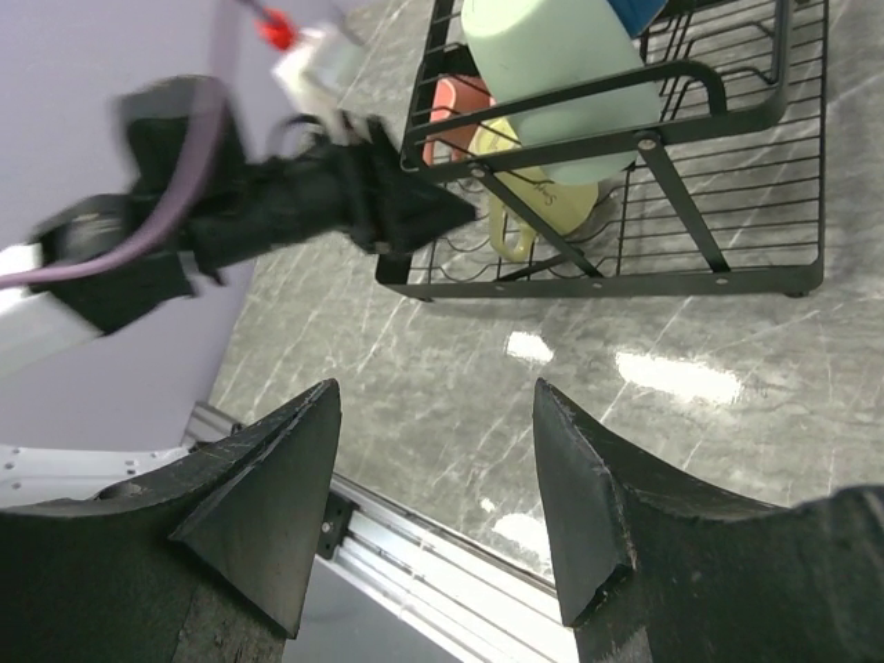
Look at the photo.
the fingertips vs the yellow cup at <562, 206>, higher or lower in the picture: Lower
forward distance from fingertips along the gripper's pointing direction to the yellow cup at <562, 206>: 31.2 cm
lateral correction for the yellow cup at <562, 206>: Right
